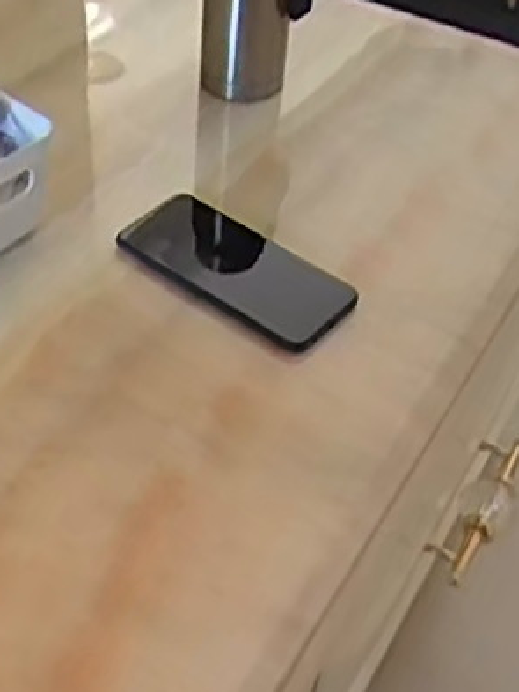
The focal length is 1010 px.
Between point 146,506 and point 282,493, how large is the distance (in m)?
0.074

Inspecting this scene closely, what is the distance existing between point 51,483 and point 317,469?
0.148 meters

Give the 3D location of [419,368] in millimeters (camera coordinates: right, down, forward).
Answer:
(96, 13, 622)

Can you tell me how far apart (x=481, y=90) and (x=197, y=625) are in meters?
0.517

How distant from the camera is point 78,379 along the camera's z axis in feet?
2.010

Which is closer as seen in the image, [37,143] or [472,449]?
[37,143]

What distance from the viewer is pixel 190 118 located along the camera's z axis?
87.6 cm

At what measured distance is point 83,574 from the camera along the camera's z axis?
0.519 metres

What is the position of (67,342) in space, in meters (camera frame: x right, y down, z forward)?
(-0.121, -0.002, 0.634)

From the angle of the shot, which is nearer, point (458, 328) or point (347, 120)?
point (458, 328)

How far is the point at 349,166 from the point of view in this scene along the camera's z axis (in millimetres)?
800

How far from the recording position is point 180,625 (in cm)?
50.4

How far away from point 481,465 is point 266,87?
37.7cm

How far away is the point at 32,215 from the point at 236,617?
29.9cm

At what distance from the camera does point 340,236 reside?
0.749 m

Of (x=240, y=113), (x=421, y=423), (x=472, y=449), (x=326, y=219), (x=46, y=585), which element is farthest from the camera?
(x=472, y=449)

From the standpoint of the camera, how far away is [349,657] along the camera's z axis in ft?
2.706

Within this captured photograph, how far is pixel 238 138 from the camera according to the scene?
84.1 cm

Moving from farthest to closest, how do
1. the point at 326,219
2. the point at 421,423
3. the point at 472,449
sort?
1. the point at 472,449
2. the point at 326,219
3. the point at 421,423

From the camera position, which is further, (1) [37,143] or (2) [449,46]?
(2) [449,46]

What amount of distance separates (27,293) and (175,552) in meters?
0.227

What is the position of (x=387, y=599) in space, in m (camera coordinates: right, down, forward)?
(0.103, 0.205, 0.845)

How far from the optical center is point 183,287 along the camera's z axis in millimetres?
665
